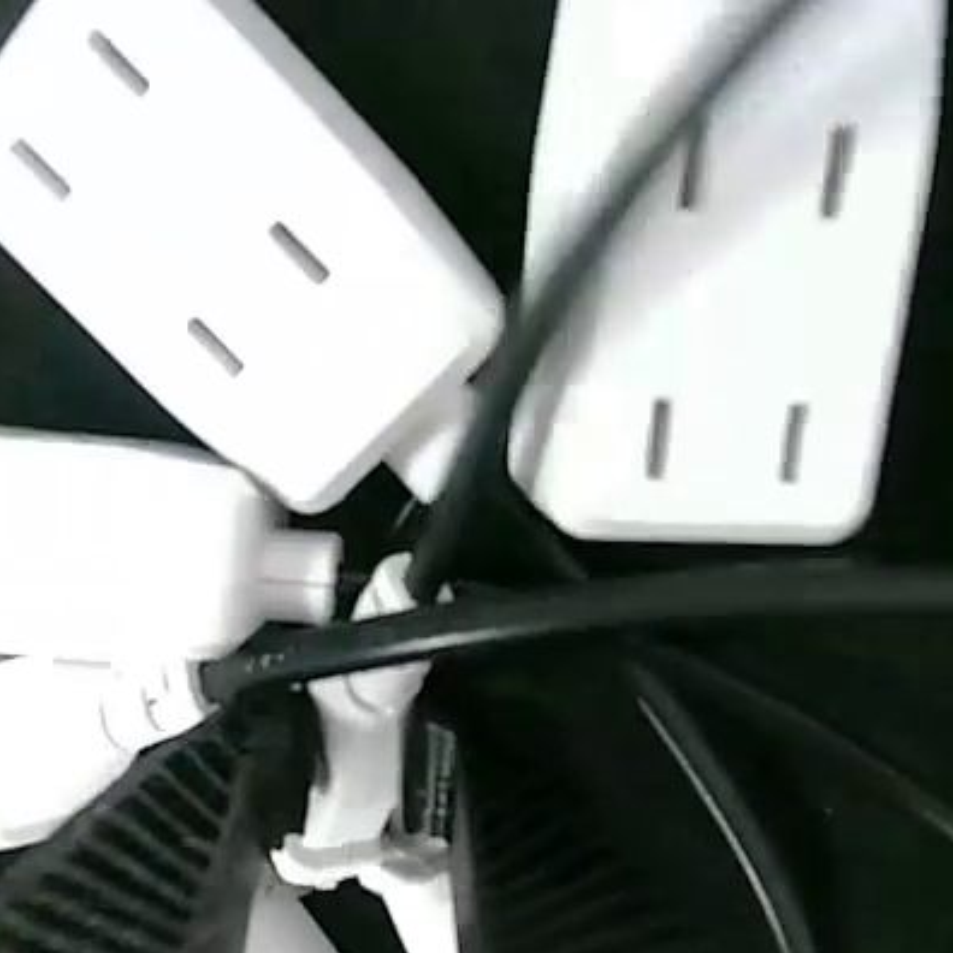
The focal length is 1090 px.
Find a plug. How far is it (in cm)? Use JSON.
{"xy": [160, 157], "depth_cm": 9.5}
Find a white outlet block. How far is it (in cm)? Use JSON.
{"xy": [711, 403], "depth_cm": 9.2}
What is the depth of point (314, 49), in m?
0.11
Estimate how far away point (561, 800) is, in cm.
10.8
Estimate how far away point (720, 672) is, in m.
0.12
